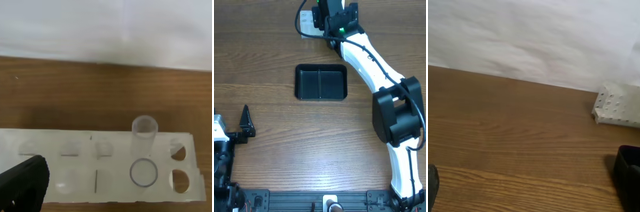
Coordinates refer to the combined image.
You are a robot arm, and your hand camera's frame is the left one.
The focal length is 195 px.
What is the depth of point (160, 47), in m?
0.28
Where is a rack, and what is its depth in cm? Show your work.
Position in the image: (83, 166)
Opposite edges: (76, 202), (78, 131)
Apparent size = √((78 - 76)² + (202 - 131)²) = 71 px
Real size ≈ 5.5 cm
Depth = focal length × real size / apparent size = 195 × 5.5 / 71 = 15.1 cm
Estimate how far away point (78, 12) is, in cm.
23.0
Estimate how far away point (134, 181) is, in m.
0.15
